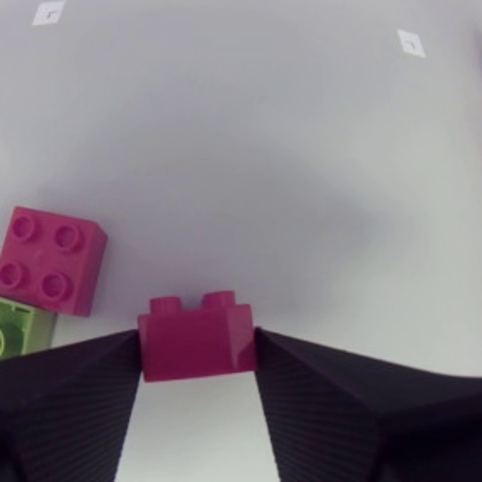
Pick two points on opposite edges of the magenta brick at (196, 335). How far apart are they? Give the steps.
Physical span: about 2.4 cm
Edge pixels: (194, 308), (201, 377)
Apparent span = sqrt((201 - 194)^2 + (377 - 308)^2) = 69 px
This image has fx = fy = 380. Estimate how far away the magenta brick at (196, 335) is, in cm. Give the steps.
Depth = focal length * physical span / apparent span = 380 * 2.4 / 69 = 13.2 cm
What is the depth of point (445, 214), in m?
0.148
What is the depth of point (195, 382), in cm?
12.8
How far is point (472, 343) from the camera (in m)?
0.135
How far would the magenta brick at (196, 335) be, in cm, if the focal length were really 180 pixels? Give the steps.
Depth = focal length * physical span / apparent span = 180 * 2.4 / 69 = 6.3 cm
